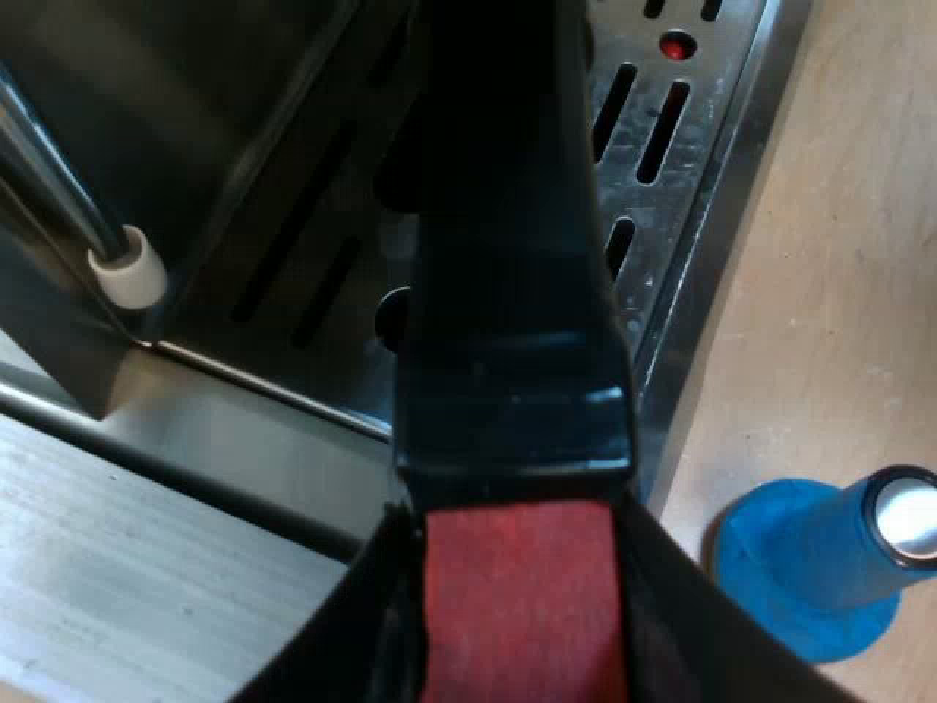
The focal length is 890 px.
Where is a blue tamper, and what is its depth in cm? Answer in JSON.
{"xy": [820, 563], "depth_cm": 21.4}
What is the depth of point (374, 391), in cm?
21.0
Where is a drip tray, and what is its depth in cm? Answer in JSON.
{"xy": [690, 132], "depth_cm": 24.6}
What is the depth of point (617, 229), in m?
0.234
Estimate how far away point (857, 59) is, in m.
0.336
